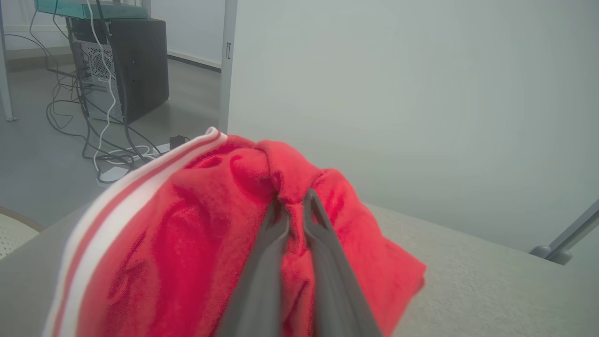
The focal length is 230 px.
For this image, determine the depth of the point at 420,210. -> approx. 62.4 cm
Check the photo: how much farther is the point at 133,119 than the point at 495,137? -> approx. 68.0 cm
how far away is the point at 489,126 from the camera in this shot -> approx. 48.7 cm
Tell me the distance from the viewpoint to the point at 93,101. -> approx. 103.7 cm
what is distance of the point at 536,173 to the camera -> approx. 50.8 cm
Tell me how far into the scene the point at 367,99 sits, measured from the camera. -> approx. 51.9 cm
